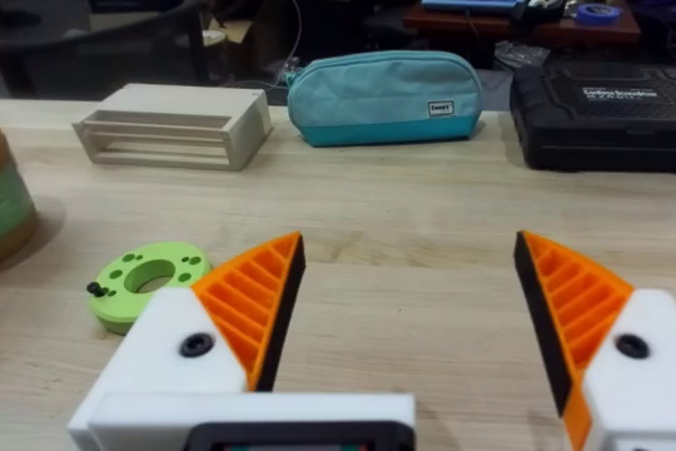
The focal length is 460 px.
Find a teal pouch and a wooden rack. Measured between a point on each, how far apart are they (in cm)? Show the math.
Teal pouch: pixel (388, 93), depth ~ 54.4 cm
Wooden rack: pixel (174, 123), depth ~ 53.2 cm
Offset in the image plane ~ 25.1 cm
Depth offset = 54.4 - 53.2 = 1.2 cm
Straight-line distance = sqrt(offset in the image plane**2 + depth offset**2) = sqrt(25.1**2 + 1.2**2) = 25.1 cm
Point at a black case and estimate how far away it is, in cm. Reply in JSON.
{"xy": [625, 113], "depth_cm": 49.5}
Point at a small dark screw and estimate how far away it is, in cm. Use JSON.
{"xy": [92, 291], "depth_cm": 34.3}
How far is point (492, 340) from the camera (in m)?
0.341
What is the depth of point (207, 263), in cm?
38.0
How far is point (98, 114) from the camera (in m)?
0.533
